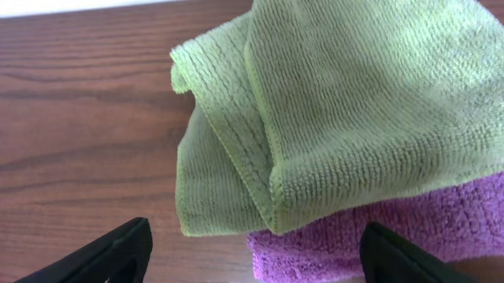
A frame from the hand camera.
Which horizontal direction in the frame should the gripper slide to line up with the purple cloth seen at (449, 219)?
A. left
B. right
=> B. right
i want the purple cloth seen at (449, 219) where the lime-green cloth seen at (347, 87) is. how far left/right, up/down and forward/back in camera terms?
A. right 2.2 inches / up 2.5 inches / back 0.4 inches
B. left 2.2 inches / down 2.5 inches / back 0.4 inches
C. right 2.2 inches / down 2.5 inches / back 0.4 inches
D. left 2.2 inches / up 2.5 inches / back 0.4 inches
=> D. left 2.2 inches / up 2.5 inches / back 0.4 inches
